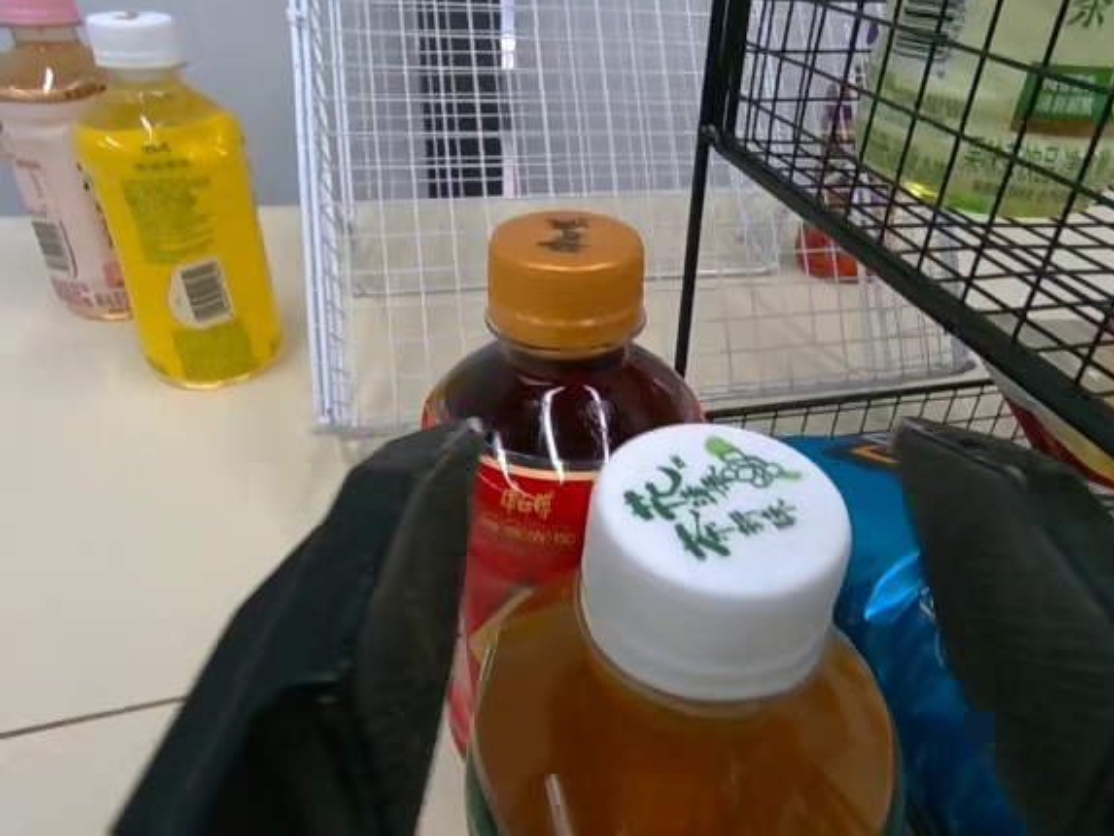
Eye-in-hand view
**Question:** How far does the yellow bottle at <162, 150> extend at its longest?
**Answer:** I make the yellow bottle at <162, 150> about 16.1 centimeters.

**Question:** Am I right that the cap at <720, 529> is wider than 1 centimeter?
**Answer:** yes

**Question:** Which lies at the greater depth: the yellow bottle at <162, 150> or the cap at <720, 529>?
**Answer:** The yellow bottle, I'd say.

